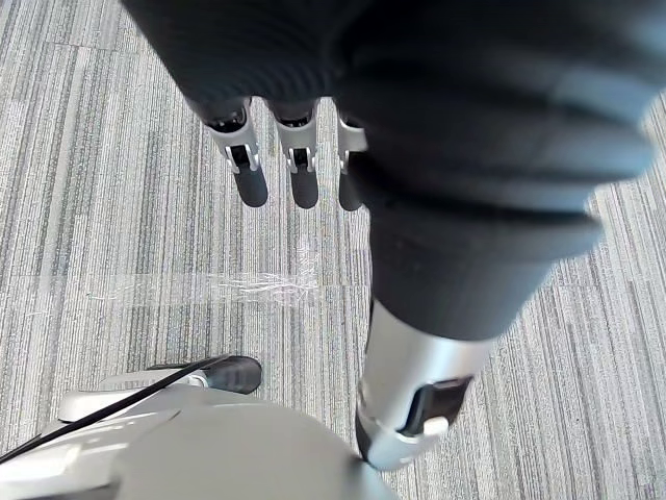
The picture puts the spot at pixel (48, 377) at a depth of 0.494 m.
The depth of the spot at pixel (121, 116) is 0.609 m.
From the viewpoint of this photo, the spot at pixel (339, 328) is 0.612 m away.
